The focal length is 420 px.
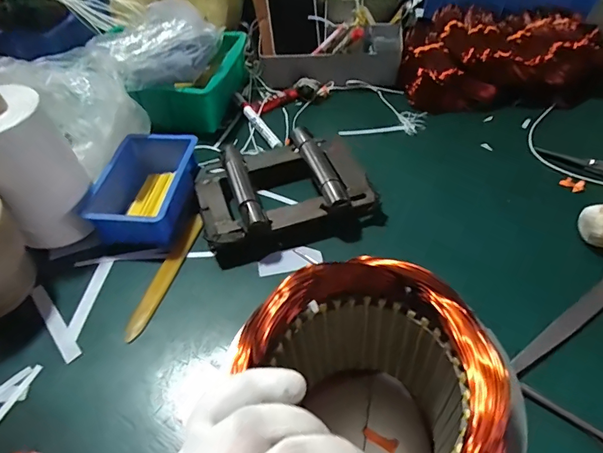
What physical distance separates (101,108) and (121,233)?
6.02 inches

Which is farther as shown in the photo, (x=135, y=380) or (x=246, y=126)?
(x=246, y=126)

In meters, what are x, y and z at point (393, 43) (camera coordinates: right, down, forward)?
(0.141, -0.279, 0.644)

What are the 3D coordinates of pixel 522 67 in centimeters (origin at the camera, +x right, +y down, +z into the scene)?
(32.3, -23.2, 61.7)

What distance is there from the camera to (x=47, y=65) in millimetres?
560

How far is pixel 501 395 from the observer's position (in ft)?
0.605

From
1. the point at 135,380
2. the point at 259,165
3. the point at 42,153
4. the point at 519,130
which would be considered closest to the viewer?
the point at 135,380

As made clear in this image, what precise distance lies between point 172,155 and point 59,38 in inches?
13.96

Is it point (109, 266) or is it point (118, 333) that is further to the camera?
point (109, 266)

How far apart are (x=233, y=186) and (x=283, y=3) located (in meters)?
0.340

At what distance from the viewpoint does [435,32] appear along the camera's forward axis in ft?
2.254

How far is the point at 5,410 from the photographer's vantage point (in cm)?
38.0

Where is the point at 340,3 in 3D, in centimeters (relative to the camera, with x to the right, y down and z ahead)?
(6.4, -36.7, 69.7)

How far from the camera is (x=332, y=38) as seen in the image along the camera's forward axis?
64.5 centimetres

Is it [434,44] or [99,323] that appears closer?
[99,323]

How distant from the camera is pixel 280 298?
22.6 cm

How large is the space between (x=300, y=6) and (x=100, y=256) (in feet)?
1.537

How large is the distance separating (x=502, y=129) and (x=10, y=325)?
26.83 inches

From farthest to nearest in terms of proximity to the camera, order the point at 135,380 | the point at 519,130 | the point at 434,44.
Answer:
1. the point at 434,44
2. the point at 519,130
3. the point at 135,380

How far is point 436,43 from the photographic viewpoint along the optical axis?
0.664m

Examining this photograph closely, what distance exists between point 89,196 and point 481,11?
66.3 centimetres

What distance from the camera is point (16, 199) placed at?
0.453 meters

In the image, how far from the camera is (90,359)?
410 millimetres
